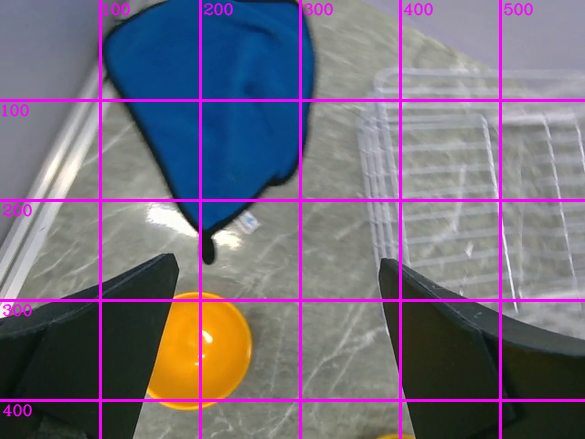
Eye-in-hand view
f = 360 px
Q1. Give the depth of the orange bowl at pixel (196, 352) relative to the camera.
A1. Roughly 383 millimetres.

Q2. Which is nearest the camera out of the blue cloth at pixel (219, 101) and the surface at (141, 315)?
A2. the surface at (141, 315)

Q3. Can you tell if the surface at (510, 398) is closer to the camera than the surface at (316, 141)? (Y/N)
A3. Y.

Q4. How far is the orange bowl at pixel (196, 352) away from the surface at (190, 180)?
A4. That's roughly 192 millimetres.

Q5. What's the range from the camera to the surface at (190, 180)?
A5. Maybe 418 millimetres.

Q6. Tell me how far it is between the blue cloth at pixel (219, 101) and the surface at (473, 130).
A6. Roughly 367 millimetres.

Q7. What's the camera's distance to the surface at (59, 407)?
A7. Close to 76 millimetres.

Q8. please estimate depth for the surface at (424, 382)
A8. It's about 99 millimetres away.

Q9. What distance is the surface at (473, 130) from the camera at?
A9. The depth is 525 millimetres.

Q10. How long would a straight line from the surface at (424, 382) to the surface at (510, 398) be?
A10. About 40 millimetres apart.

